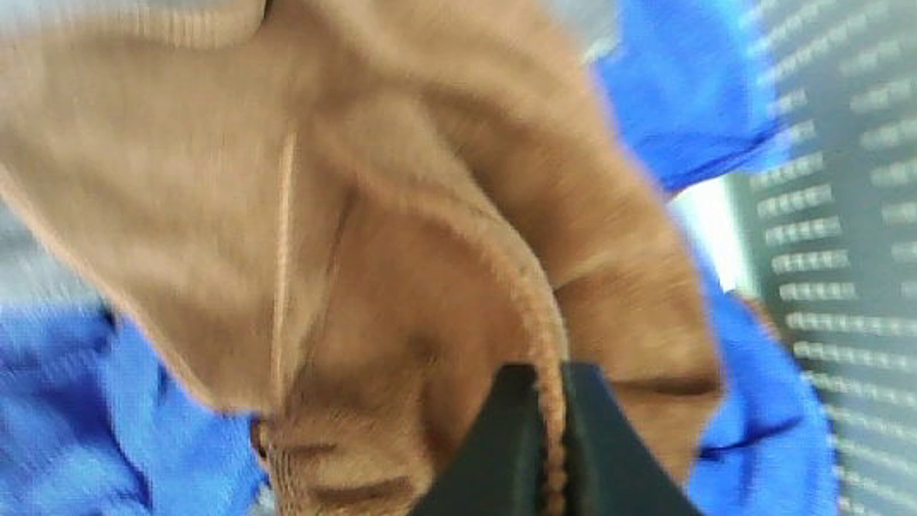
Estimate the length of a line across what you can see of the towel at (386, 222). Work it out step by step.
Actual size ≈ 14.7 cm
Endpoints: (112, 299), (627, 156)
Apparent size = sqrt((627 - 112)^2 + (299 - 156)^2) = 534 px
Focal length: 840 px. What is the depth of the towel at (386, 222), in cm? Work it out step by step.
Distance = focal length * actual size / apparent size = 840 * 14.7 / 534 = 23.1 cm
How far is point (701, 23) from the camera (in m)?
0.282
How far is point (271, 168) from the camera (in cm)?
24.1
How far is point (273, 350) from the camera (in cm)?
23.5
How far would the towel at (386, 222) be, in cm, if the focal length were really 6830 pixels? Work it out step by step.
Distance = focal length * actual size / apparent size = 6830 * 14.7 / 534 = 188.0 cm
